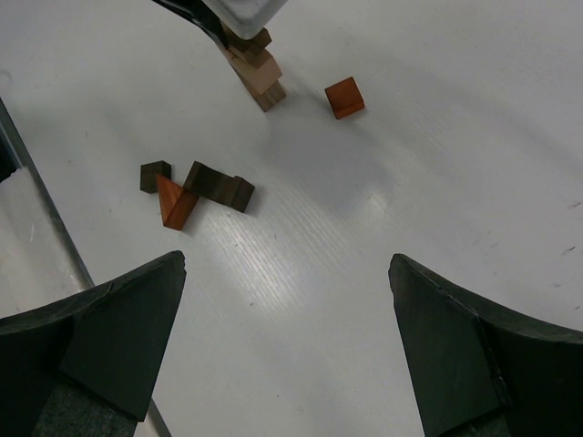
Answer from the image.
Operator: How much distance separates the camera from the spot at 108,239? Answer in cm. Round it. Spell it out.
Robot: Forty centimetres.
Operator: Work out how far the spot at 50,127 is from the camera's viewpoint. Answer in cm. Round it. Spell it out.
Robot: Forty-seven centimetres.
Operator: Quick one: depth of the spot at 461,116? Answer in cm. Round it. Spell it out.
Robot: Thirty-two centimetres.
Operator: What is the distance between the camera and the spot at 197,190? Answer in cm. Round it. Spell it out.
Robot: Thirty-six centimetres.
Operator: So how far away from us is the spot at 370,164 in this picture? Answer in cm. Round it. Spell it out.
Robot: Thirty-four centimetres.
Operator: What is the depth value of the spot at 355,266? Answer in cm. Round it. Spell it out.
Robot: Thirty-two centimetres.
